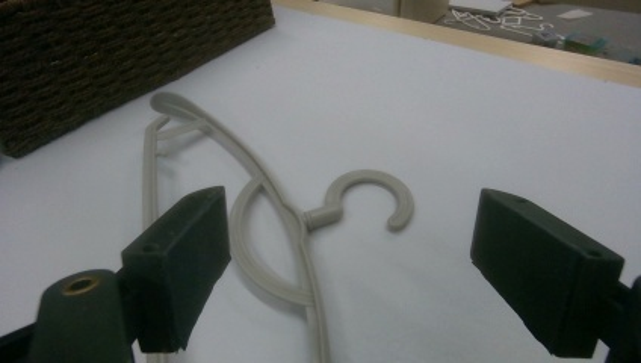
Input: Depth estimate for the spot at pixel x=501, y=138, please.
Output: It's 11.1 in away.
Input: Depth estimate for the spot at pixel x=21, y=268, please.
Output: It's 9.2 in away.
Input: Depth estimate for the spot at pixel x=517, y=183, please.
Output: It's 9.7 in away.
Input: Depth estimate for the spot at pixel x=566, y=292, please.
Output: It's 2.7 in away.
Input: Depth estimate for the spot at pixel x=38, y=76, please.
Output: It's 12.1 in away.
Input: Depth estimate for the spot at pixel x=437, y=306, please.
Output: It's 7.5 in away.
